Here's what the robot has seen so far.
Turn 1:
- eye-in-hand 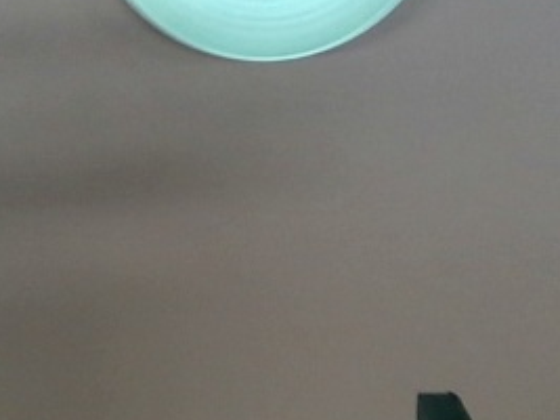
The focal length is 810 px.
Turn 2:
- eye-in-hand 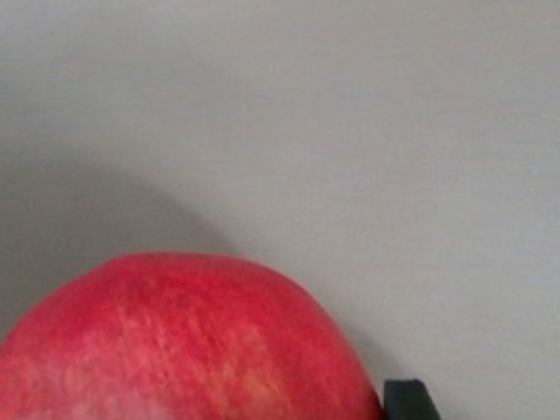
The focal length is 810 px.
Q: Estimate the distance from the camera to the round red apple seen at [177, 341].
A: Estimated at 5.1in.
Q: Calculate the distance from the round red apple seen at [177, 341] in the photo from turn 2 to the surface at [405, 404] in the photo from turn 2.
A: 1.7in
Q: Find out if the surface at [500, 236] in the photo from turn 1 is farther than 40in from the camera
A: no
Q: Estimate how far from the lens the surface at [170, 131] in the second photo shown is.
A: I'd estimate 8.2in.
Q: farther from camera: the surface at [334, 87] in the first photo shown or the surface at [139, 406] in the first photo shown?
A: The surface at [139, 406] in the first photo shown sits farther back.
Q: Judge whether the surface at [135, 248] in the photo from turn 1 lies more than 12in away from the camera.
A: yes
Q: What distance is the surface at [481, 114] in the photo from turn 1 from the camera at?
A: Looks like 21.5in.
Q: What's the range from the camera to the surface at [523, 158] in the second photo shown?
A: 8.2in or so.
